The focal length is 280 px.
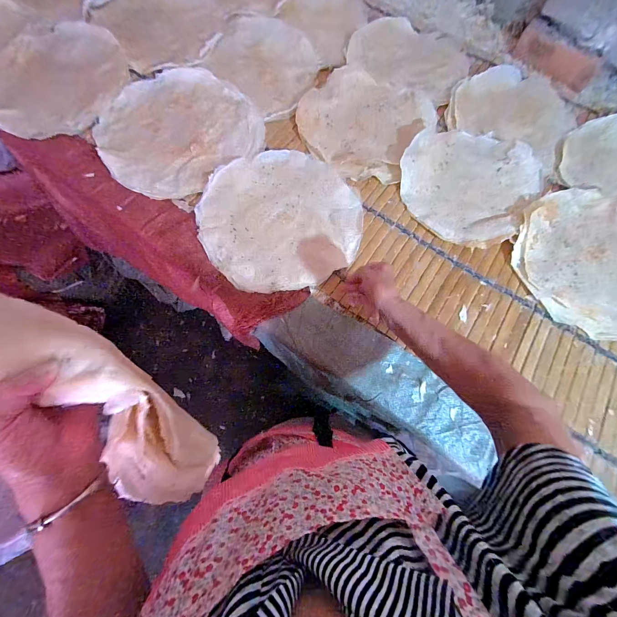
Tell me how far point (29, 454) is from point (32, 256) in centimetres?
108.2

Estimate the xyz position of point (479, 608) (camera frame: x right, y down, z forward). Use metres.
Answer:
(0.093, 0.163, 0.152)

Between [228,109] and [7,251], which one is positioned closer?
[228,109]

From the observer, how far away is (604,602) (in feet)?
0.475

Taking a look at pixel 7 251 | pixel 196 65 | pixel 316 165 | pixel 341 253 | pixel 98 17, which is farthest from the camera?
pixel 7 251

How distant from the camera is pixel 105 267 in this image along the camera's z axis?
1107mm

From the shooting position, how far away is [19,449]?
0.201 meters

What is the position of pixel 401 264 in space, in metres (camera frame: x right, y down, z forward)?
(0.192, -0.092, 0.574)

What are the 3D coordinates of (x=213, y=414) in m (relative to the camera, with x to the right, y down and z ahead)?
(-0.418, 0.466, 1.225)

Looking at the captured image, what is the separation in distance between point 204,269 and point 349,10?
0.914 metres

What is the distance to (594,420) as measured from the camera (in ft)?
1.575

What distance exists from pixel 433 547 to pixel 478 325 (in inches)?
17.57

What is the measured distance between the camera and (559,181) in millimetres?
662

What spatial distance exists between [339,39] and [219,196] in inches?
25.36

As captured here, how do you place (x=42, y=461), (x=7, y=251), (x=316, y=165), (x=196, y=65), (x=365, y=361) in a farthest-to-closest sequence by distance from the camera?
(x=7, y=251) → (x=196, y=65) → (x=316, y=165) → (x=365, y=361) → (x=42, y=461)

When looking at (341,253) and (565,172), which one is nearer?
(341,253)

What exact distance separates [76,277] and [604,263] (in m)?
1.544

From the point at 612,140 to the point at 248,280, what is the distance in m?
0.945

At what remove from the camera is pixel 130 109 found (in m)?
0.671

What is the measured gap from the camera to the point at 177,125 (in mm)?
656

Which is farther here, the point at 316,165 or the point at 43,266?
the point at 43,266

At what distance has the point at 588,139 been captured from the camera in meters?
0.691

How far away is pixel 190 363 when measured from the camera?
4.217 feet
